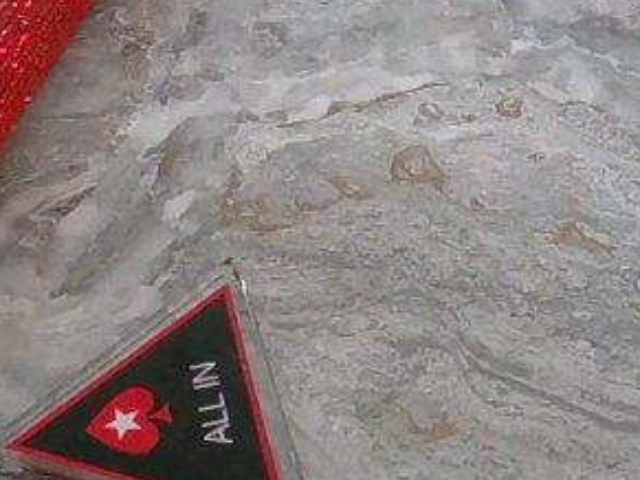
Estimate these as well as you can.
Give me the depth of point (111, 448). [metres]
About 0.163 m.
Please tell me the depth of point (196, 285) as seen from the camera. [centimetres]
Close to 20.0 cm.
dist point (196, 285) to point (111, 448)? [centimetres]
Just about 4.9 cm.
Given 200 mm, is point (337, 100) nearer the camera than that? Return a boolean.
false
